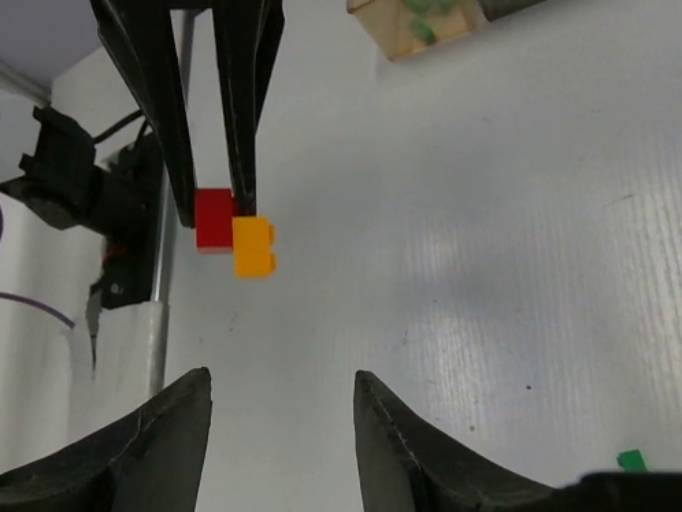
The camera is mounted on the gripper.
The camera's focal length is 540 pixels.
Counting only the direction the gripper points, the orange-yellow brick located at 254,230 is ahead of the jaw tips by 3 cm.
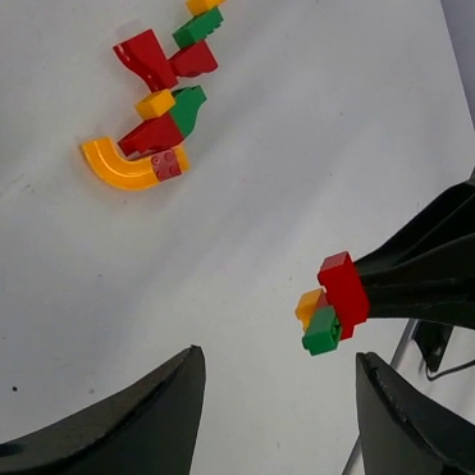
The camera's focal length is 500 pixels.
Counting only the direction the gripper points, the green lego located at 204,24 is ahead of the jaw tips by 24 cm.
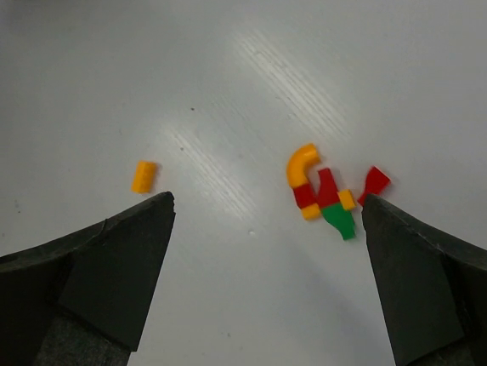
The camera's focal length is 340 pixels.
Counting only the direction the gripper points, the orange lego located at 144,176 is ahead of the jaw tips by 12 cm.
